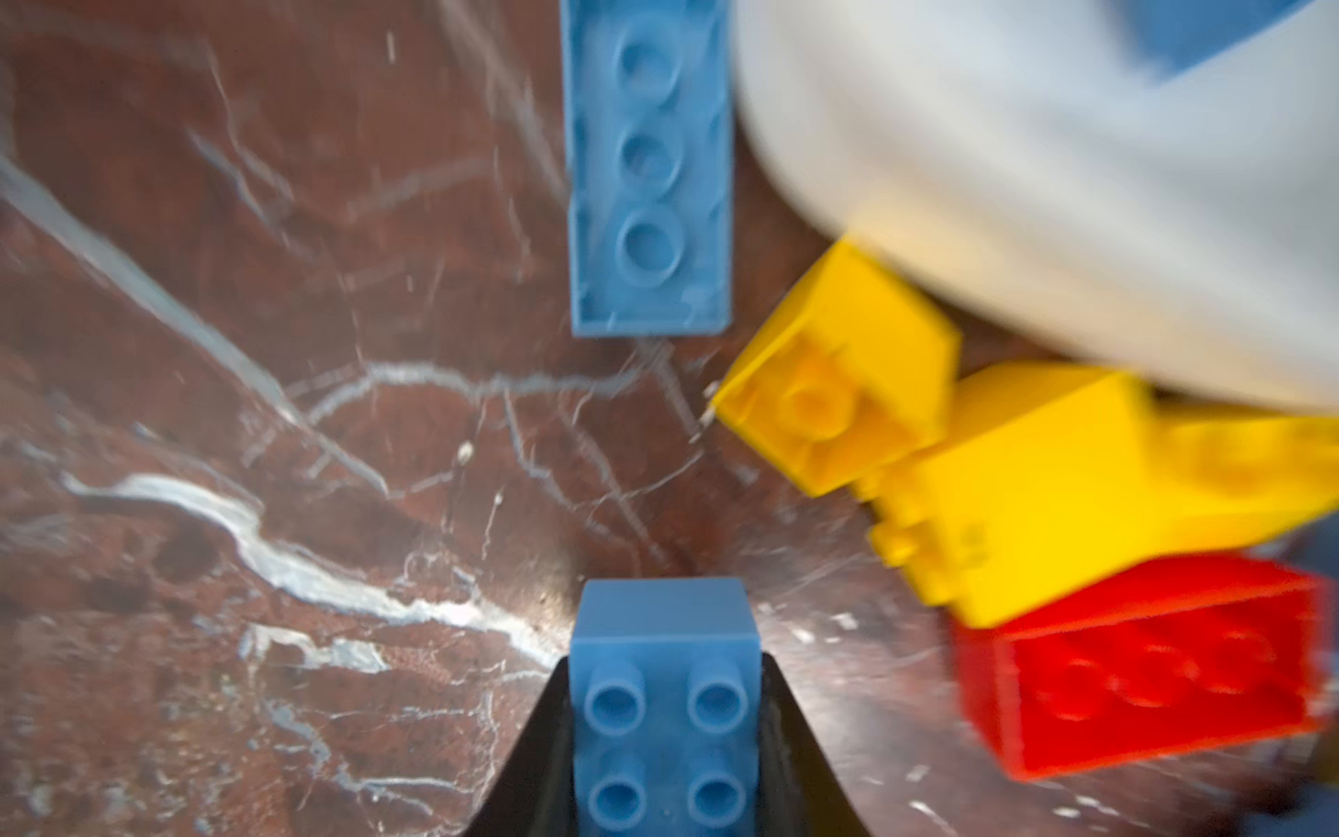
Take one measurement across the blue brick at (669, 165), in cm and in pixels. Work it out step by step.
Real size ≈ 3.2 cm
Opposite edges: (567, 168), (732, 164)
Size in pixels = sqrt((732 - 567)^2 + (168 - 164)^2) = 165 px
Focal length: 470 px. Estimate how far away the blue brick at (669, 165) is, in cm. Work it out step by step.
Distance = focal length * real size / size in pixels = 470 * 3.2 / 165 = 9.1 cm
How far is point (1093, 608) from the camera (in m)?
0.10
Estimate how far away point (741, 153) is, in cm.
10.4
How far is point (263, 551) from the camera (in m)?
0.12
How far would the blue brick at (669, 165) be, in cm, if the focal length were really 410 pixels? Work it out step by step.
Distance = focal length * real size / size in pixels = 410 * 3.2 / 165 = 8.0 cm
